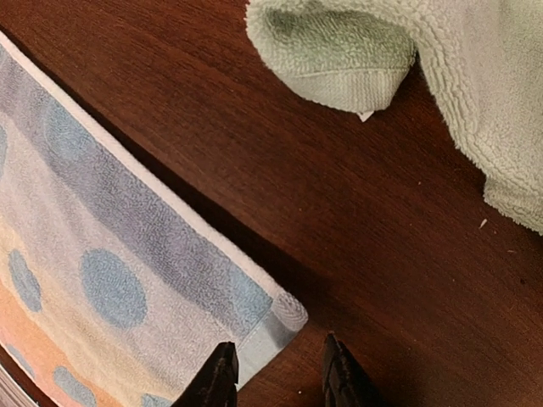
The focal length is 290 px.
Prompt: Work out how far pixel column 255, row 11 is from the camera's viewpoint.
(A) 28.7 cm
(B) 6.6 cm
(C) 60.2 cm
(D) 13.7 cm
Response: B

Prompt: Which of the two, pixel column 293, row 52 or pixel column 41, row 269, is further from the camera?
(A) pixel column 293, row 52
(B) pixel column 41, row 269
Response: B

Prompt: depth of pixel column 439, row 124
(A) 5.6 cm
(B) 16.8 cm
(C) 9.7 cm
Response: C

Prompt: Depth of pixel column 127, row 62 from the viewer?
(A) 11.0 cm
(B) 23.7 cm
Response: A

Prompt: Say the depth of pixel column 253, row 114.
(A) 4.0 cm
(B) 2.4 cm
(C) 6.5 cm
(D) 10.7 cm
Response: D

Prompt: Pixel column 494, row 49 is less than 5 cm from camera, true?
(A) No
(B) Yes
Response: A

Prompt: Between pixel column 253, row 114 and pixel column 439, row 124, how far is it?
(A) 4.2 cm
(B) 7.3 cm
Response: B

